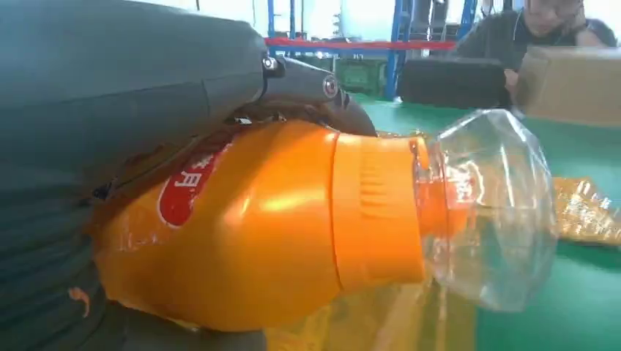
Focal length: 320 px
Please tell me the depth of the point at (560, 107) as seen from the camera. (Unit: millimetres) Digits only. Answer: 584
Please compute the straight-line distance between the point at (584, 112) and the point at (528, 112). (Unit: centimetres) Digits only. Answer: 9
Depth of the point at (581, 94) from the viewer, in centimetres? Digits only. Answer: 57
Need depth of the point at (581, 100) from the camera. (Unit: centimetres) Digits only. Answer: 57
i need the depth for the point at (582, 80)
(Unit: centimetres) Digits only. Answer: 56
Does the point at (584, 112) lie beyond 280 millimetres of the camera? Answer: Yep.
